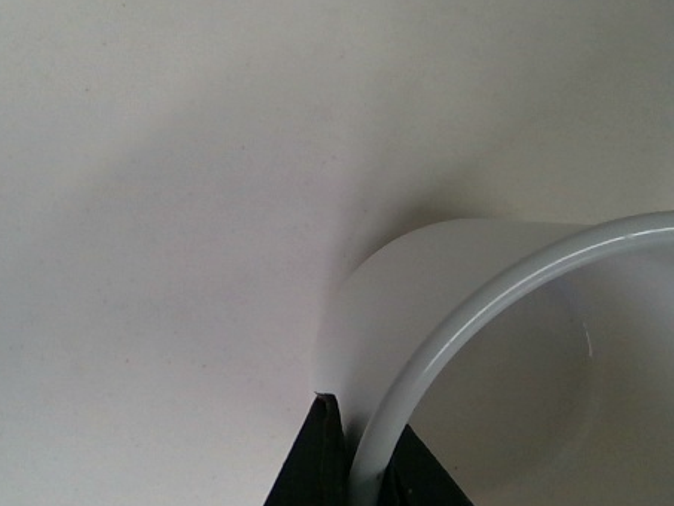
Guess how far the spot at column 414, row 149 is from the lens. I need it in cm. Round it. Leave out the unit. 17
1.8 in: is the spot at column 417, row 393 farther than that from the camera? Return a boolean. True
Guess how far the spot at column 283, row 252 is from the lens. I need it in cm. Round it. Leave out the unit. 17
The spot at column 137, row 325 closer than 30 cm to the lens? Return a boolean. True
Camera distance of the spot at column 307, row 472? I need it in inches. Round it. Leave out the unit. 3
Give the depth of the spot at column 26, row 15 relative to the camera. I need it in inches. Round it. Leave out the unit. 6
